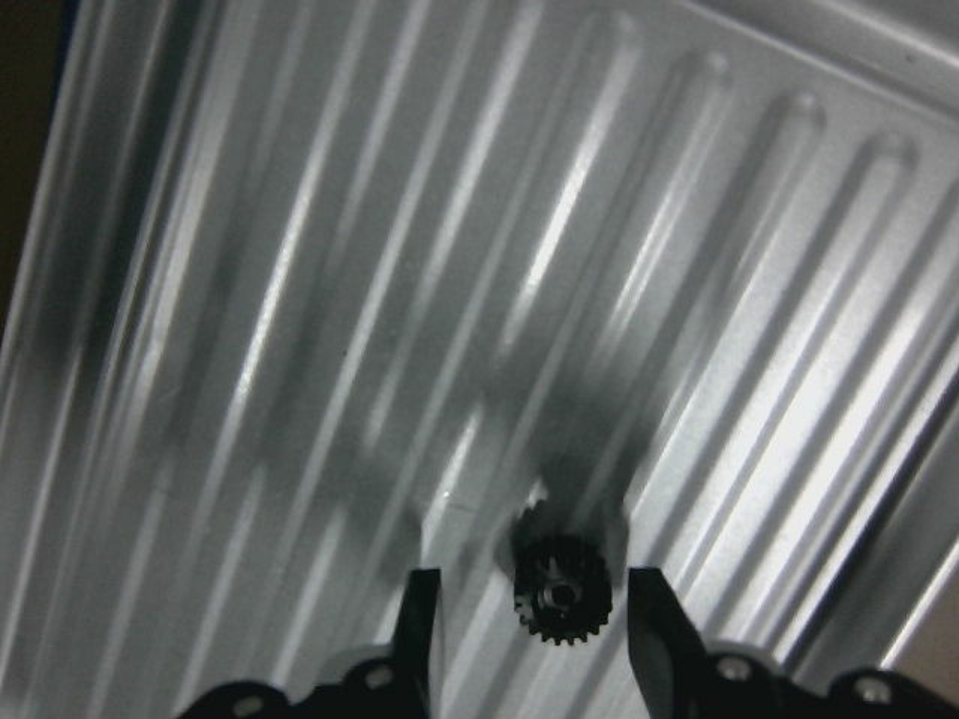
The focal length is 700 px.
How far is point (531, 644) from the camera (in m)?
0.167
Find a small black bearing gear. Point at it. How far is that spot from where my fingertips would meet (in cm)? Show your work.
Where the fingertips would meet: pixel (533, 610), depth ≈ 16.0 cm
Small black bearing gear: pixel (561, 584), depth ≈ 15.1 cm
Forward = object depth − fingertip depth = 15.1 − 16.0 = -0.9 cm
Right of the fingertips ≈ 0.5 cm
Down from the fingertips ≈ -0.9 cm
Straight-line distance = √(forward² + right² + down²) = √((-0.9)² + 0.5² + (-0.9)²) = 1.4 cm
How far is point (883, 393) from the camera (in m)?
0.150
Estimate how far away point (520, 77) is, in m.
0.136
